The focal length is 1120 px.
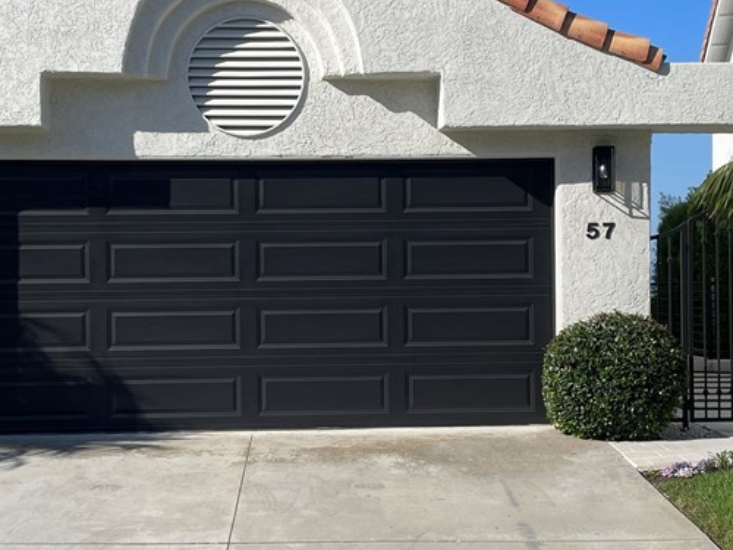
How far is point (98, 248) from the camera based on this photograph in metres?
10.1

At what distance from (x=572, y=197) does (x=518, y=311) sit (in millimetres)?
1150

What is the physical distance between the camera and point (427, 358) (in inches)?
404

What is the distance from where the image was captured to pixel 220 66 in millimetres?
9989

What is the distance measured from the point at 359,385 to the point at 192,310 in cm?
166

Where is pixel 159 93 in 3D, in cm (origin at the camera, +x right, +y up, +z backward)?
(-184, 161, -997)

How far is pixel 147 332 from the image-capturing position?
10.1 metres

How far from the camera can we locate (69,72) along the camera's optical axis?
373 inches

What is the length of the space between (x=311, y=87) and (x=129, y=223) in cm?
204

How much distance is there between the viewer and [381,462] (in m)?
8.73

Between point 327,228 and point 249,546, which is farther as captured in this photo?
point 327,228

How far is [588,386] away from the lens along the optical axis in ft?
31.1

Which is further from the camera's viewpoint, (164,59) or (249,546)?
(164,59)

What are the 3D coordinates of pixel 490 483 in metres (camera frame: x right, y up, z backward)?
(0.89, -1.50, -8.03)

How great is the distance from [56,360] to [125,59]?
2.75 m

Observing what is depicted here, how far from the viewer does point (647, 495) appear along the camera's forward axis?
303 inches

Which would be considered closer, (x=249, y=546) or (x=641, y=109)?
(x=249, y=546)

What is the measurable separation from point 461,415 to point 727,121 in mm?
3528

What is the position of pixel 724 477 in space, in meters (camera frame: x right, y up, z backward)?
(2.55, -1.44, -7.98)

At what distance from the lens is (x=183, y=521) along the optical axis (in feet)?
23.1

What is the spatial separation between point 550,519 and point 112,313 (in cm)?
473
